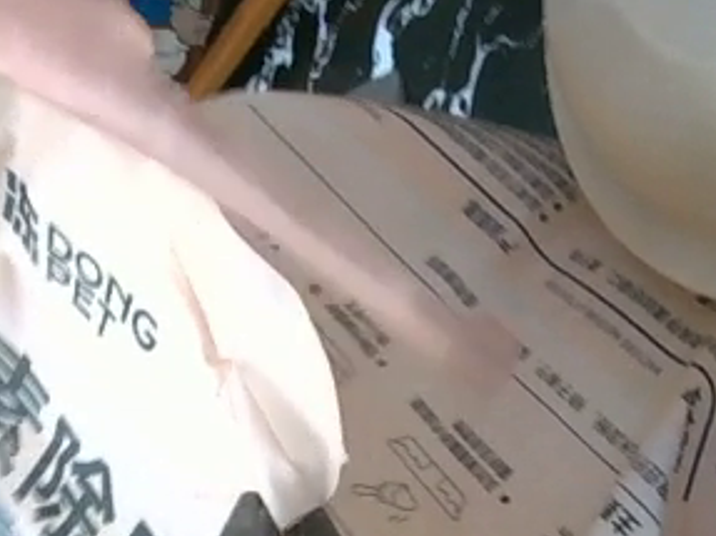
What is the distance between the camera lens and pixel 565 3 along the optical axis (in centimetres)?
21.0

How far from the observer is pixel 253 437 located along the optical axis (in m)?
0.14

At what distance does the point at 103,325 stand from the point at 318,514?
0.06 metres

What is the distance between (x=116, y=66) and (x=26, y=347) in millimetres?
56

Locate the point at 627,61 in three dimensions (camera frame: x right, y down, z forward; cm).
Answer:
(4.6, -3.5, 17.8)

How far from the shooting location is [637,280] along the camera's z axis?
0.21m

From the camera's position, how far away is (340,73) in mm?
461

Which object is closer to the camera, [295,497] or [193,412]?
[295,497]

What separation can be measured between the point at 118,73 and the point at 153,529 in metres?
0.08

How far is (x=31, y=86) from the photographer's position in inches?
7.04

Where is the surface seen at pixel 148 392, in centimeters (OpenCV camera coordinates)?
(-3.6, 2.2, 16.6)

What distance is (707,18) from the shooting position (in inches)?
6.81

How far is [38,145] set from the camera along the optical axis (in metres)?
0.18

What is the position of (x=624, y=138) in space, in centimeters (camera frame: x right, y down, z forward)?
(4.7, -2.3, 18.2)

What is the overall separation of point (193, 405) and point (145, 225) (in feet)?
0.11

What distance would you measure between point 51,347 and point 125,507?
34 mm

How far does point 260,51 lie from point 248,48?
13 mm

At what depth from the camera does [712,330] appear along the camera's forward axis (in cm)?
20.1

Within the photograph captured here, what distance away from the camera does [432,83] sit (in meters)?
0.40
